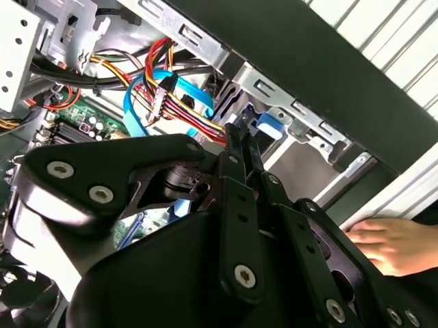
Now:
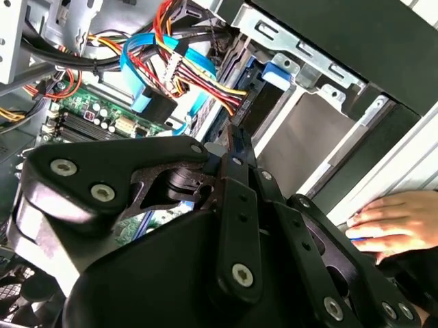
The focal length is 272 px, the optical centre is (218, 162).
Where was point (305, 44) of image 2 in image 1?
[299, 103]
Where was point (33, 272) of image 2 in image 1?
[15, 277]
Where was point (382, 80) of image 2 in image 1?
[366, 141]
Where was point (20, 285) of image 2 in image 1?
[1, 290]
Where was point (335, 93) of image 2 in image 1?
[323, 145]
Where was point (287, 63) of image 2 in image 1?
[281, 115]
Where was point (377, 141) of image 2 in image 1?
[358, 192]
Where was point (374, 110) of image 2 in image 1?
[357, 164]
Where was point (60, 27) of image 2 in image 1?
[64, 46]
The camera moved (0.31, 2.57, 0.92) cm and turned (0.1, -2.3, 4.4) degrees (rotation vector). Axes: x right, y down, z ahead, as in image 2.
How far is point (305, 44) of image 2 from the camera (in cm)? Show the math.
Same point in image 1: (299, 103)
Lens distortion: small
Corrected for the turn = (299, 103) rotated by (-0.1, 2.3, -4.4) degrees = (306, 96)
Disparity in y = 96 - 44 = 52 px
Pixels from centre = 96 - 162 = -66 px
Depth = (focal length * move down - pixels from centre * move ahead) / disparity = (272 * 2.57 - (-66) * 0.92) / 52 = (699.04 - (-60.72)) / 52 = 759.76 / 52 = 14.6 cm
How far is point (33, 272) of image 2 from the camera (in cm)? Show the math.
Same point in image 1: (15, 277)
Lens distortion: small
Corrected for the turn = (15, 277) rotated by (-0.1, 2.3, -4.4) degrees = (40, 289)
Disparity in y = 289 - 272 = 17 px
Pixels from centre = 289 - 162 = 127 px
Depth = (focal length * move down - pixels from centre * move ahead) / disparity = (272 * 2.57 - 127 * 0.92) / 17 = (699.04 - 116.84) / 17 = 582.2 / 17 = 34.2 cm
